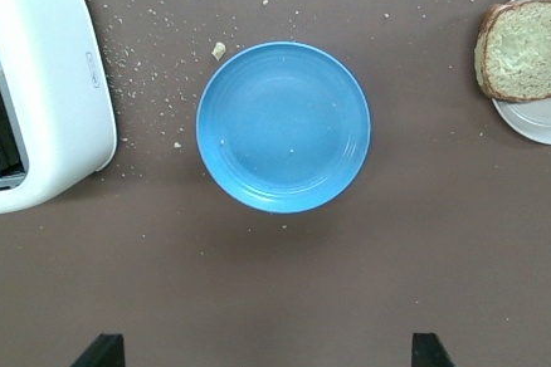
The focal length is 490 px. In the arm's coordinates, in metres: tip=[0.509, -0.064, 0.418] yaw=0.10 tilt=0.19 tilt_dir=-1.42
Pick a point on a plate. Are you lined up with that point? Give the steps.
Plate: pixel (284, 113)
Where the gripper would land: (288, 115)
Offset right in the image ≈ -0.004 m
Offset up in the image ≈ 0.002 m
Image right, in the arm's axes = (cos(yaw), sin(yaw)) = (cos(0.10), sin(0.10)) = (0.995, 0.100)
Image up, in the arm's axes = (-sin(yaw), cos(yaw)) = (-0.100, 0.995)
Move = offset right × image right + offset up × image up = -0.004 × (0.995, 0.100) + 0.002 × (-0.100, 0.995) = (-0.004, 0.002) m
New position = tip + move = (0.509, -0.064) + (-0.004, 0.002) = (0.505, -0.062) m
Distance to move = √((-0.004)² + 0.002²) = 0.004 m
Lined up (within 0.02 m)? 0.004 < 0.02, so yes
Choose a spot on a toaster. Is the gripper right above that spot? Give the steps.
Toaster: pixel (8, 25)
Where the gripper would land: (288, 115)
Offset right in the image ≈ -0.221 m
Offset up in the image ≈ 0.108 m
Image right, in the arm's axes = (cos(yaw), sin(yaw)) = (cos(0.10), sin(0.10)) = (0.995, 0.100)
Image up, in the arm's axes = (-sin(yaw), cos(yaw)) = (-0.100, 0.995)
Move = offset right × image right + offset up × image up = -0.221 × (0.995, 0.100) + 0.108 × (-0.100, 0.995) = (-0.231, 0.085) m
New position = tip + move = (0.509, -0.064) + (-0.231, 0.085) = (0.278, 0.021) m
Distance to move = √((-0.231)² + 0.085²) = 0.246 m
Lined up (within 0.02 m)? 0.246 ≥ 0.02, so no
